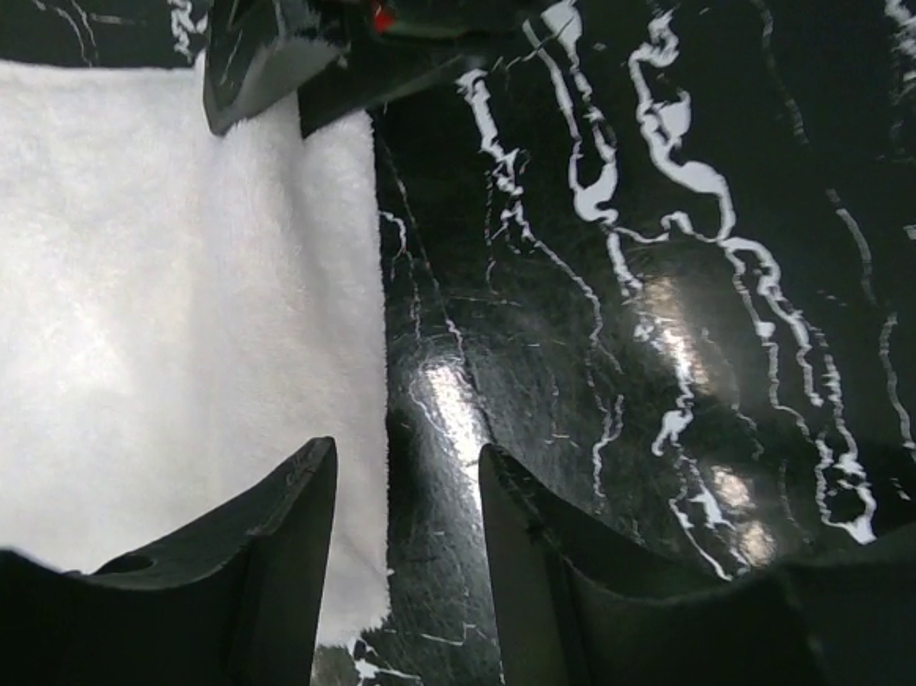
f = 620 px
Would moving the gripper 0.2 m in its pointing direction leave it still before the white terry-cloth towel seen at [148, 298]?
(A) Yes
(B) No
B
To get my fingers lined up with the white terry-cloth towel seen at [148, 298], which way and how far do I move sideways?
(A) left by 0.093 m
(B) right by 0.093 m
A
